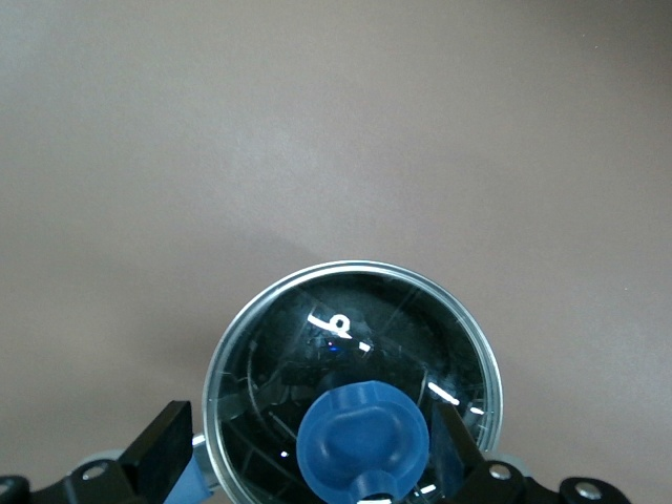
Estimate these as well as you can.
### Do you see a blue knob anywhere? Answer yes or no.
yes

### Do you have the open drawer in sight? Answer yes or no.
no

